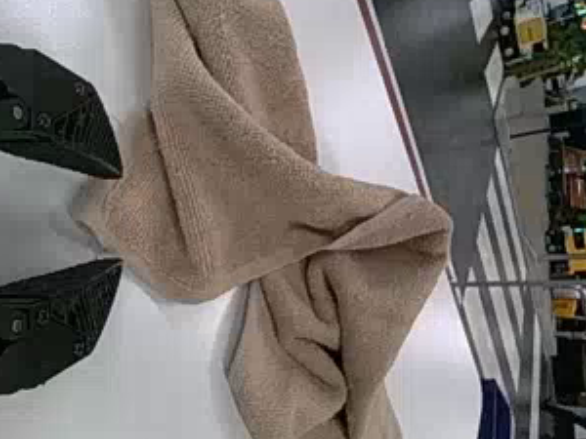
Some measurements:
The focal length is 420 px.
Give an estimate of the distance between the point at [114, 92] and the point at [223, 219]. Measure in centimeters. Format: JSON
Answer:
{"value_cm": 8.9}
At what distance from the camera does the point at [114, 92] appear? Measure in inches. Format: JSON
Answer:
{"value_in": 8.5}
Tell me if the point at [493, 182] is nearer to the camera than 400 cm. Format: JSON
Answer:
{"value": false}
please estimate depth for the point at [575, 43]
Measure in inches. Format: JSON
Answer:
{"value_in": 297.9}
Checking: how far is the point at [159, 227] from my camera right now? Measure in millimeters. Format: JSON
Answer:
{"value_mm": 219}
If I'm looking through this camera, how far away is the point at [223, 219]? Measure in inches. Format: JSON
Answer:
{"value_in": 9.4}
